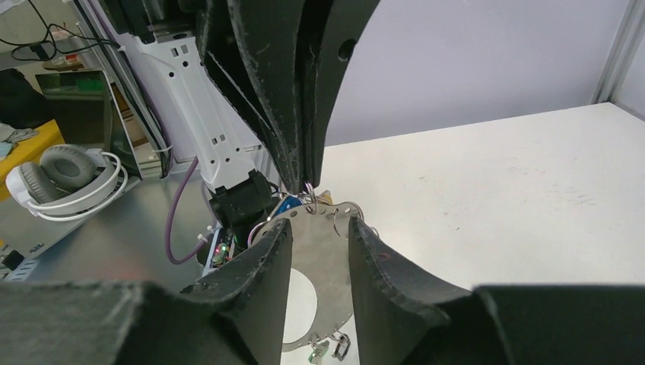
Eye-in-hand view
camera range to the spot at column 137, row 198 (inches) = 27.5
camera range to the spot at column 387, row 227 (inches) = 20.5
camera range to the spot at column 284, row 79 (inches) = 4.5
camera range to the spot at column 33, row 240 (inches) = 24.2
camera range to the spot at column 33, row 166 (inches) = 26.1
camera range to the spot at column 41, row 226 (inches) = 25.0
